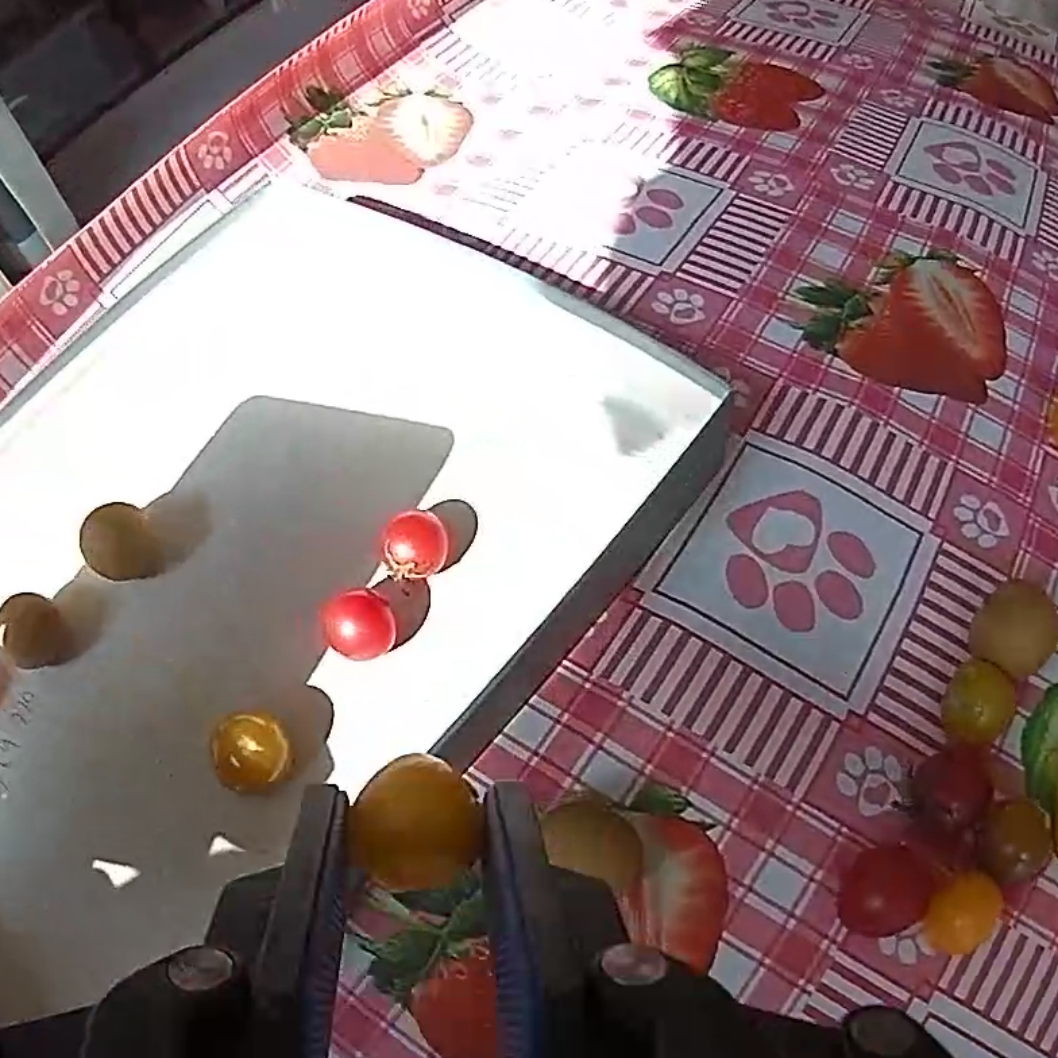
I'm curious how wide the yellow fruit at <412, 822> is.
2.0 cm
What's the camera depth reading for the yellow fruit at <412, 822>?
12.0 cm
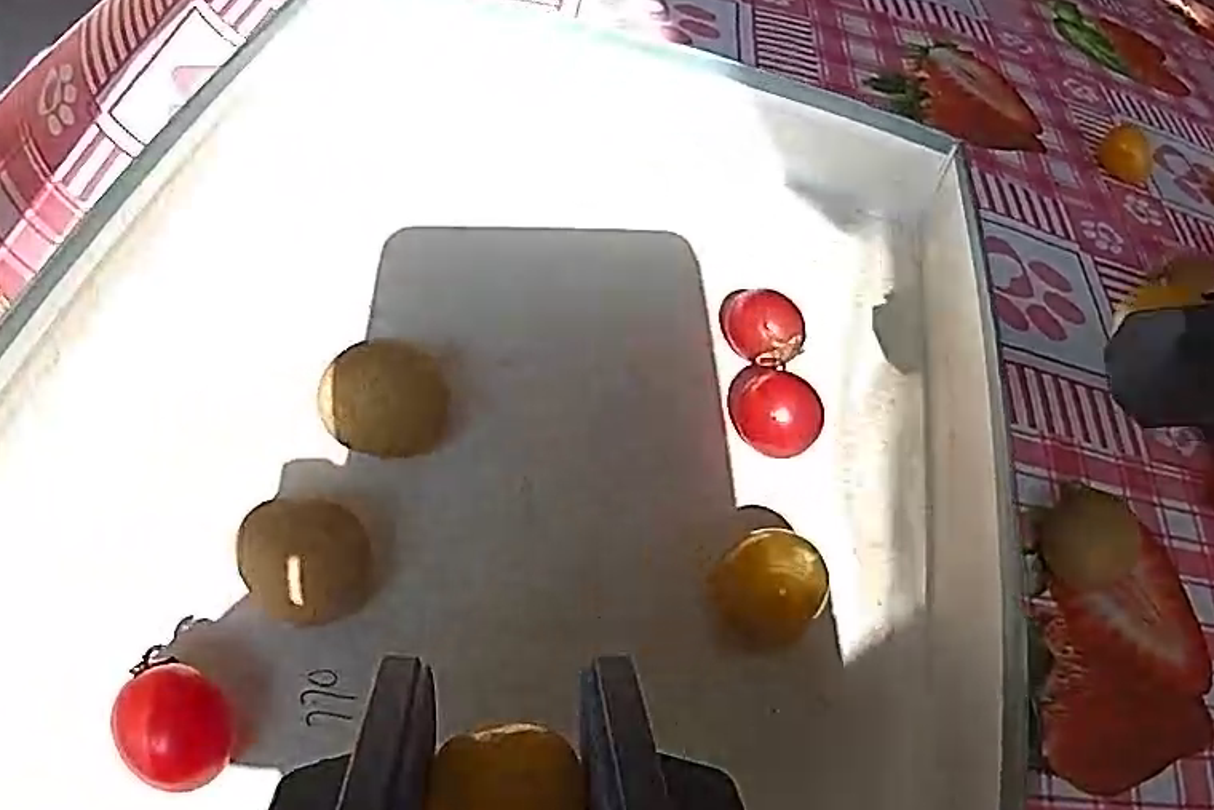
I'm curious how wide the brown fruit at <307, 555> is.
2.5 cm
What's the camera depth reading for the white tray at <529, 194>?
26.9 cm
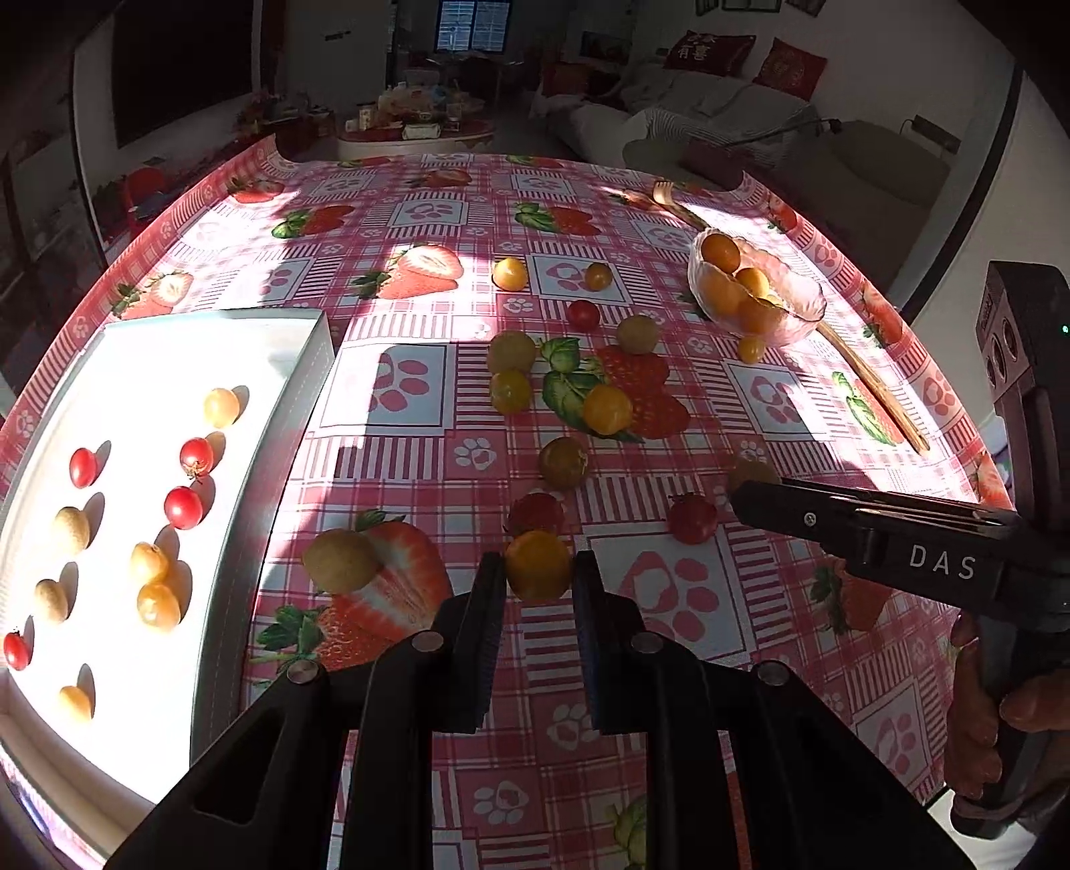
I'm curious how wide the orange fruit at <536, 560> is.
1.9 cm
What's the camera depth reading for the orange fruit at <536, 560>?
11.4 cm
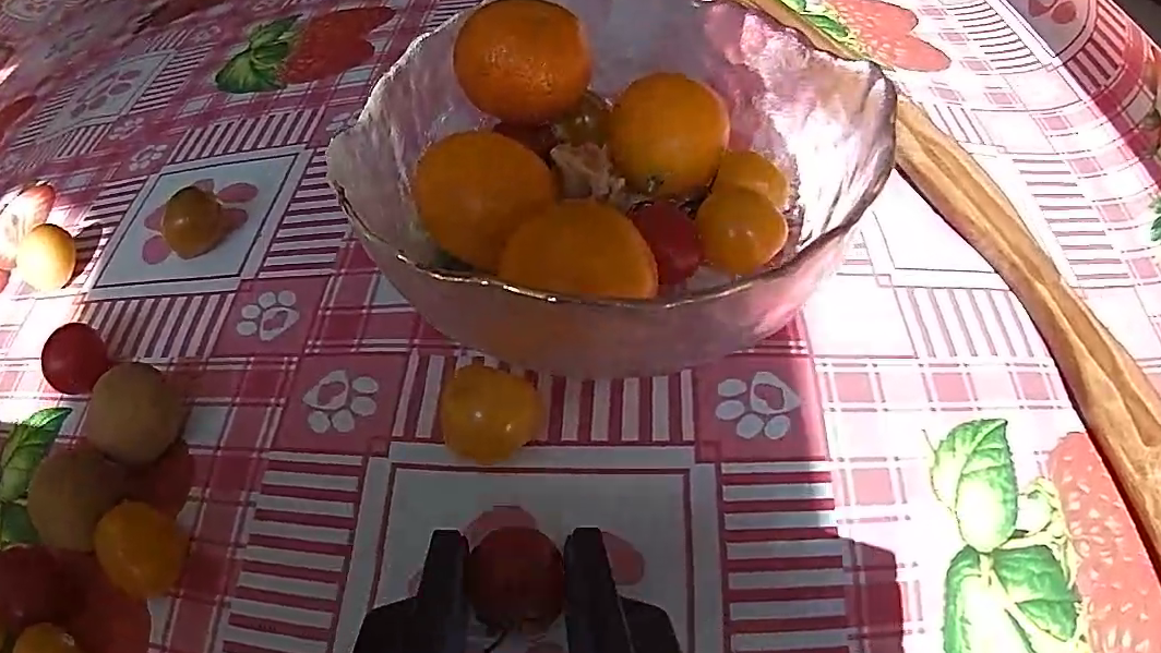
I'm curious how wide the yellow cherry tomato at <488, 409> is.
2.1 cm
What's the camera depth reading for the red tomato at <76, 354>?
16.1 cm
